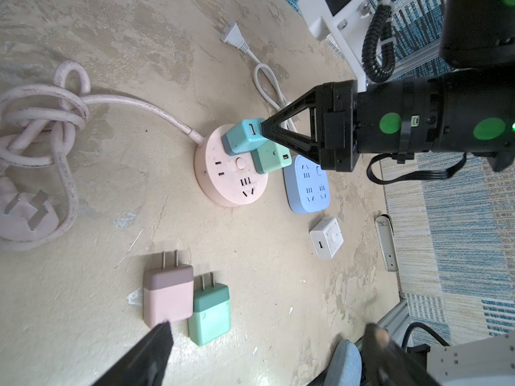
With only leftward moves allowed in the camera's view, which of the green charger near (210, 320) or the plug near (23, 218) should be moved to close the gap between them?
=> the green charger
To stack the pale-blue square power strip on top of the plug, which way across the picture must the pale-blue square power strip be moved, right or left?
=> left
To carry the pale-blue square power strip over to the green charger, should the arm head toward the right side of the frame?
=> no
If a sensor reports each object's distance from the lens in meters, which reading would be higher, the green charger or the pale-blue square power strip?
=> the pale-blue square power strip
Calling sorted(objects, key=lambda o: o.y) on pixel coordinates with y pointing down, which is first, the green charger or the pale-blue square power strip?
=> the pale-blue square power strip
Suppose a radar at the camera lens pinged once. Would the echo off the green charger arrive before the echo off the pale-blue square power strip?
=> yes
